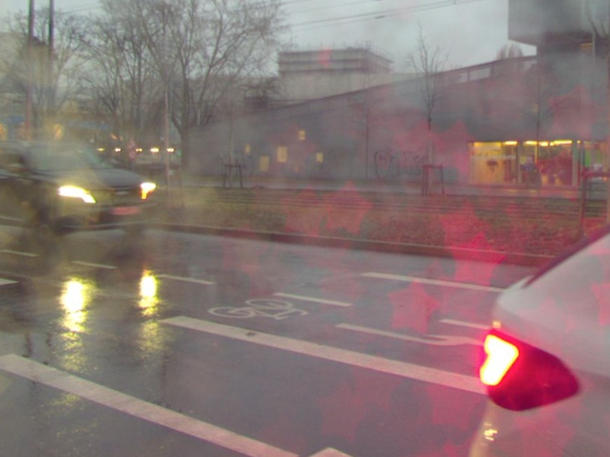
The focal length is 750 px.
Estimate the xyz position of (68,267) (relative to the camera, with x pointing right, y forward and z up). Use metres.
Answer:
(-3.85, 12.63, -0.60)

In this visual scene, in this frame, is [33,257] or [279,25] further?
[279,25]

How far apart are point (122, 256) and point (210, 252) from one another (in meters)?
2.48

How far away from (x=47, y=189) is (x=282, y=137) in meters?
46.1

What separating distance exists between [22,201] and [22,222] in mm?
410

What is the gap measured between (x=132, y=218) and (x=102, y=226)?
495 millimetres

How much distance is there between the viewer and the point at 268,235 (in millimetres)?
12616

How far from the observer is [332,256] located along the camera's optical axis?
35.1ft

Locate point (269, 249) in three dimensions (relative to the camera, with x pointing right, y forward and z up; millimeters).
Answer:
(-531, 11605, -307)

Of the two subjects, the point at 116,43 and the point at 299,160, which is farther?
the point at 116,43

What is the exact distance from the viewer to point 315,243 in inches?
465

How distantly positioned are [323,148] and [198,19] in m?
37.9

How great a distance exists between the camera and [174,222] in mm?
15057

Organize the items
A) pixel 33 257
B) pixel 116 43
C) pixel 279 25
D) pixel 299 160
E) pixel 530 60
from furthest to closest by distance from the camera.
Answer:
pixel 279 25, pixel 116 43, pixel 299 160, pixel 530 60, pixel 33 257

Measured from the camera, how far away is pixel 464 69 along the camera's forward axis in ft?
151

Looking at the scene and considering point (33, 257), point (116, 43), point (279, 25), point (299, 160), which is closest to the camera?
point (33, 257)

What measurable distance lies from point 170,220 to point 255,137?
45.8 meters

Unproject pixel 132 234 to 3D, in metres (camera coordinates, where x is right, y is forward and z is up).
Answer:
(-2.94, 13.08, -0.09)

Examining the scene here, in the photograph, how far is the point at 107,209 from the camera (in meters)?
12.9

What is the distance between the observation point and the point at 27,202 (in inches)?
501

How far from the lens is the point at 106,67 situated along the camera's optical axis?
2582 inches

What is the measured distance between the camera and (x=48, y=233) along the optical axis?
41.7ft

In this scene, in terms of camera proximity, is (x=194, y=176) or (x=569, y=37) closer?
(x=569, y=37)
